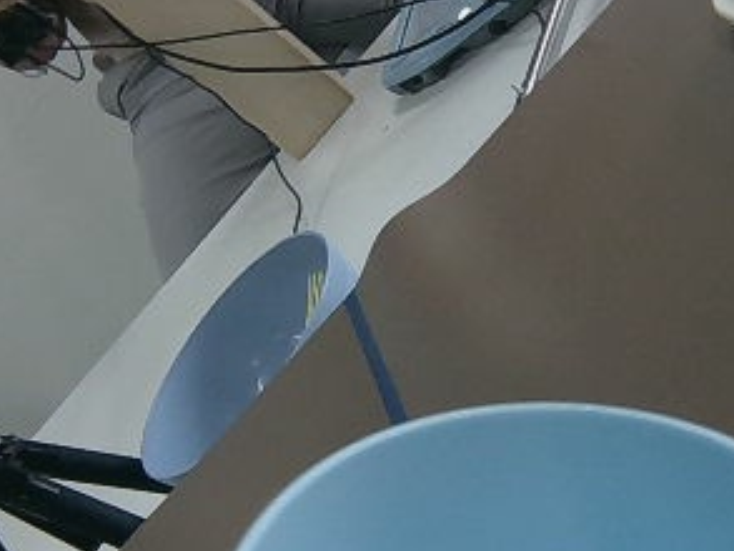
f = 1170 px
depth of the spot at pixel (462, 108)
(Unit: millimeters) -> Estimated at 999 mm.
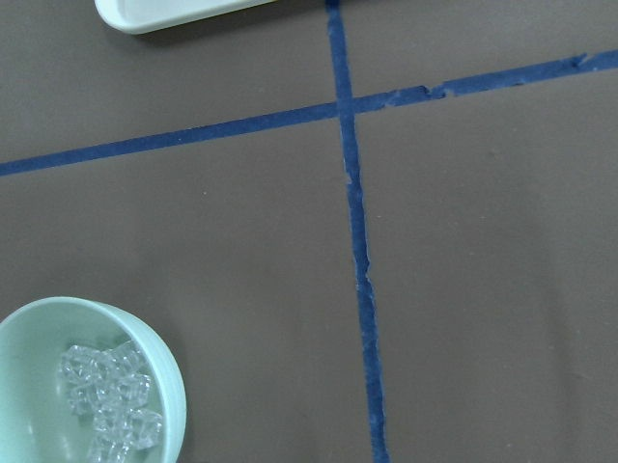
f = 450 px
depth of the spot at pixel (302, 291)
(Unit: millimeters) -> Estimated at 275 mm.
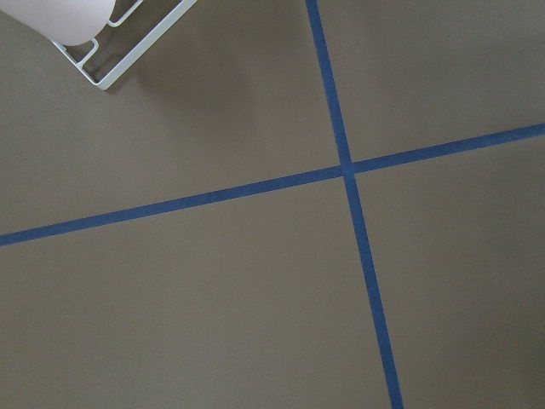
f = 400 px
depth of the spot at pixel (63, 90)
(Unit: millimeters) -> Estimated at 373 mm.
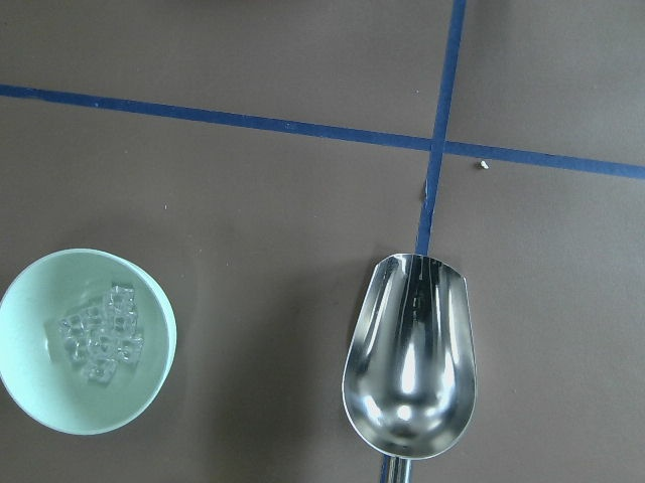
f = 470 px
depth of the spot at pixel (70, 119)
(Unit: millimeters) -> Estimated at 394 mm.
